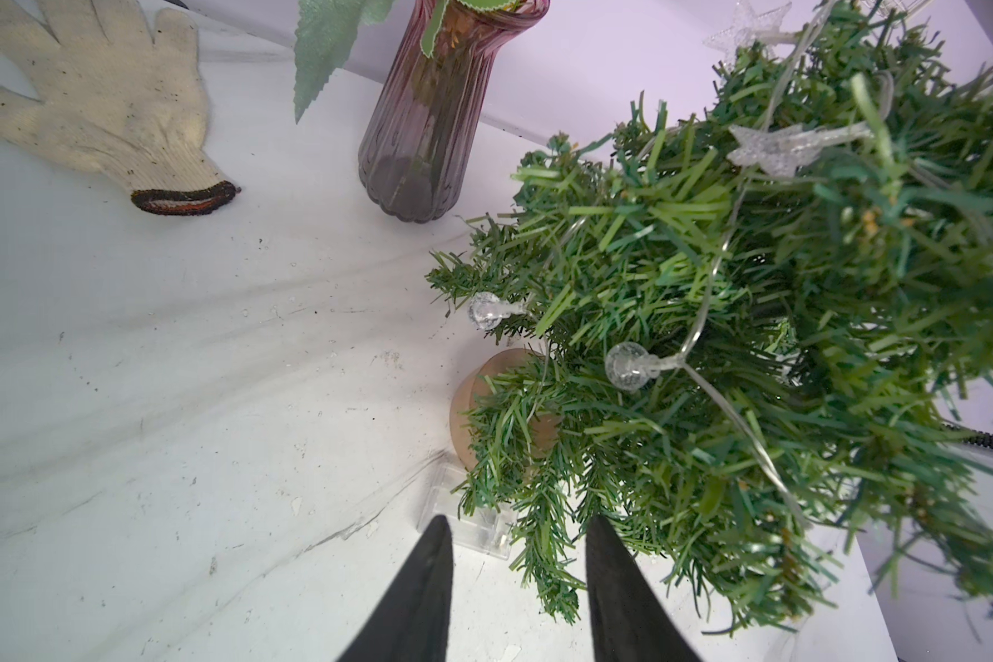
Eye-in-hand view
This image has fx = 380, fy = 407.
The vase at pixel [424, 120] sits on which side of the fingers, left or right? Left
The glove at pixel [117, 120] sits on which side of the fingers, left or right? Left
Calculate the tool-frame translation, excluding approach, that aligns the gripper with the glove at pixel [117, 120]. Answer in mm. 315 millimetres to the left, 88 millimetres up
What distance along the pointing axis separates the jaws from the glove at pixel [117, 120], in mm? 261 millimetres
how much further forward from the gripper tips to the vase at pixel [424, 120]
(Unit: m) 0.270 metres
